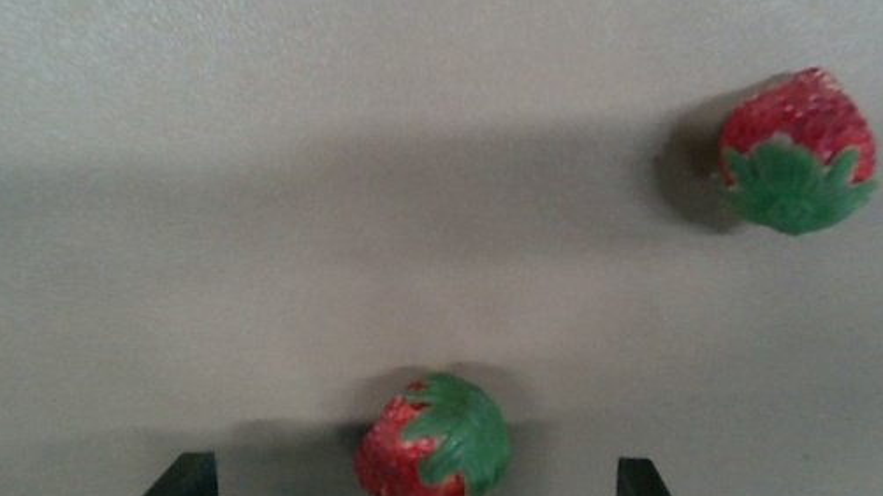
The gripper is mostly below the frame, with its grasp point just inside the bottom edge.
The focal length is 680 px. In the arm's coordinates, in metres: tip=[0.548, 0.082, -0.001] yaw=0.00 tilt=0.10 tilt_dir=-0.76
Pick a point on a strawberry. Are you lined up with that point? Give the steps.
Strawberry: at (435, 451)
Spot straight below the gripper: (424, 472)
Error right in the image ~ 0.002 m
Error up in the image ~ 0.016 m
Image right, in the arm's axes = (cos(yaw), sin(yaw)) = (cos(0.00), sin(0.00)) = (1.000, 0.000)
Image up, in the arm's axes = (-sin(yaw), cos(yaw)) = (0.000, 1.000)
Move = error right * image right + error up * image up = 0.002 * (1.000, 0.000) + 0.016 * (0.000, 1.000) = (0.002, 0.016) m
Target = tip + move = (0.548, 0.082) + (0.002, 0.016) = (0.550, 0.098) m
Length of the move = sqrt(0.002**2 + 0.016**2) = 0.016 m
Lined up (within 0.02 m)? 0.016 < 0.02, so yes
